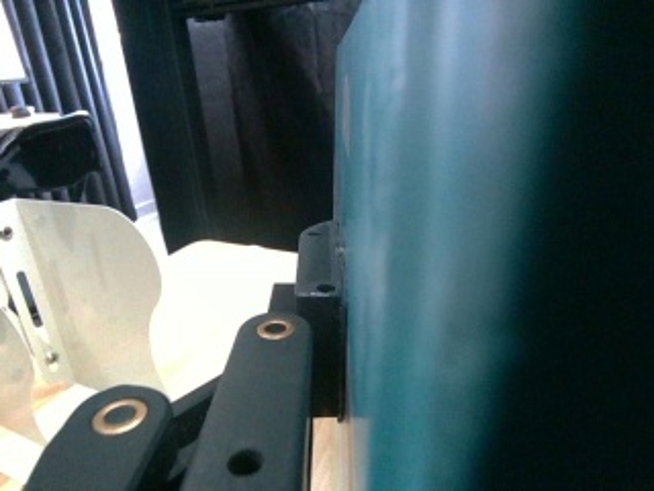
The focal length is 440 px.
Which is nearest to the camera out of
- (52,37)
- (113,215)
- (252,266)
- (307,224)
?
(113,215)

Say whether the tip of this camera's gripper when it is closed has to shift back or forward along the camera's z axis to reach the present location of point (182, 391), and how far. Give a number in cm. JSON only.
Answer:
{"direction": "forward", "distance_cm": 26.0}

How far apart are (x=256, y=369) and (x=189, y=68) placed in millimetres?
1536

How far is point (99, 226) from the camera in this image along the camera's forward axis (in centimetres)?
29.2

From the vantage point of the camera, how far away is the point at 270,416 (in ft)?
0.202

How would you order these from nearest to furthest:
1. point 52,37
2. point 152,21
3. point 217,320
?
point 217,320, point 152,21, point 52,37

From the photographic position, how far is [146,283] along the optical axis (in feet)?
0.960

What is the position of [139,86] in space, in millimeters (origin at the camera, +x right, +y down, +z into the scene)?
(-587, -496, 1371)

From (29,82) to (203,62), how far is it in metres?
0.914

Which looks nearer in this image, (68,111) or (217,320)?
(217,320)

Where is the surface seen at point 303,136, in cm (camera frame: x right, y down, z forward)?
(-7.7, -35.4, 143.4)

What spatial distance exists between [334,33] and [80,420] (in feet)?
4.390

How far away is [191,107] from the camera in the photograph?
1429mm

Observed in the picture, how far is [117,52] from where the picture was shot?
2.270 meters

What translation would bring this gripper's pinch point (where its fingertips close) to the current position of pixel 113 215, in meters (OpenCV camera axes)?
(-0.146, -0.026, 0.169)

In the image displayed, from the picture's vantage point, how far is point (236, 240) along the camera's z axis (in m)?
1.696

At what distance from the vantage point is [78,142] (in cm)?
100.8

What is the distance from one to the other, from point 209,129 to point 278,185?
307 mm

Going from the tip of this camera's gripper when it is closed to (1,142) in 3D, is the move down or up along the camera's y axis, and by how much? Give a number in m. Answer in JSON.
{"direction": "up", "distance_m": 0.194}

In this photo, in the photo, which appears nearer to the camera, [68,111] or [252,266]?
[252,266]

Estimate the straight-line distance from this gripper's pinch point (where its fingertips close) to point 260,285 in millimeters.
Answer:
442

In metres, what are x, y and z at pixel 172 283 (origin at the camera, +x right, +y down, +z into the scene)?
(-0.197, 0.048, 0.561)

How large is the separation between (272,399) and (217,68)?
1590mm

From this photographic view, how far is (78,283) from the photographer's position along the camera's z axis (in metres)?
0.326

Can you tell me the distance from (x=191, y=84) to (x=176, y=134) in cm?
16.6

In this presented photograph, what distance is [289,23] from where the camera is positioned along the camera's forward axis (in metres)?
1.308

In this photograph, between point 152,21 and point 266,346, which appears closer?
point 266,346
